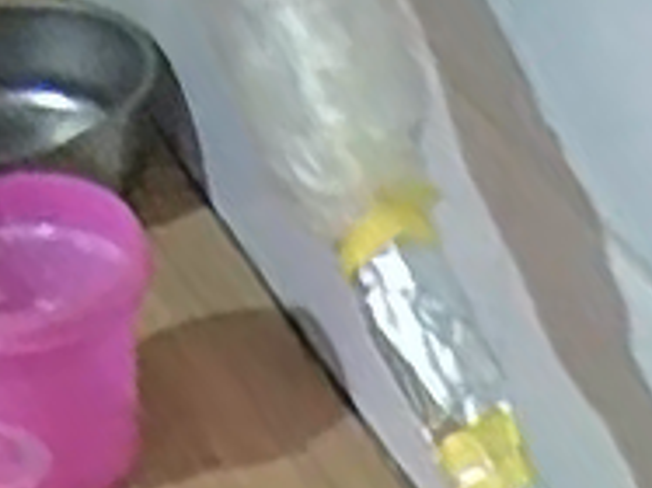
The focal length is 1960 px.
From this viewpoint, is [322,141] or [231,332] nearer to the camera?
[322,141]

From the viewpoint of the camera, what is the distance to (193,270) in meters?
0.851

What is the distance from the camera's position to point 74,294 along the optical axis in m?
0.712

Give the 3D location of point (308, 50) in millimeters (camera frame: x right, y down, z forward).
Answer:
(-5, -48, 491)

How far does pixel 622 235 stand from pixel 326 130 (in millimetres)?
100

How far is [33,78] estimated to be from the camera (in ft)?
3.167

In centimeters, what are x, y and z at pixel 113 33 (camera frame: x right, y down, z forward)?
(-10.5, -10.4, 96.5)

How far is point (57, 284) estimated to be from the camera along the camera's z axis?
0.737m

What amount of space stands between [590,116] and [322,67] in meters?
0.091

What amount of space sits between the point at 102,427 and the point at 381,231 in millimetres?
269

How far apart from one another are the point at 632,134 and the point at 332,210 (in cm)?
10.6

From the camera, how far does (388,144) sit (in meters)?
0.481

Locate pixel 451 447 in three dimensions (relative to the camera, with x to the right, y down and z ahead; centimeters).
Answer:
(3.0, 4.8, 46.6)

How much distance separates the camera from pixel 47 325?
68.4cm

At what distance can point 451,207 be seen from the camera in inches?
20.55

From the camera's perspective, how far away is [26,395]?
0.697 m

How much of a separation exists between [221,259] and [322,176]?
0.369 metres

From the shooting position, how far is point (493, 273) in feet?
1.779

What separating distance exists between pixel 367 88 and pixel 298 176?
29mm

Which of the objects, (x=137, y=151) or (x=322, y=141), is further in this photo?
(x=137, y=151)
